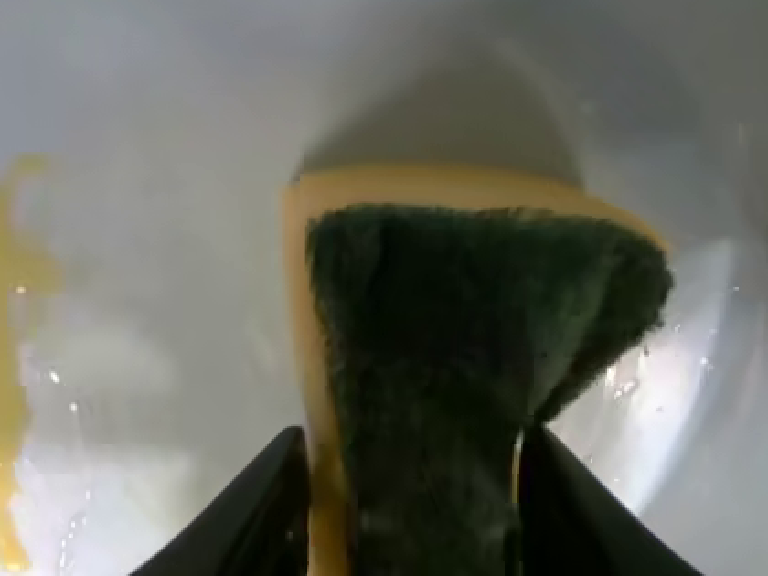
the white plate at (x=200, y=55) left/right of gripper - left
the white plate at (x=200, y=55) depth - 8.7 centimeters
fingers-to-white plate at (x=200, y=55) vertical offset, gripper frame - up by 5.9 centimeters
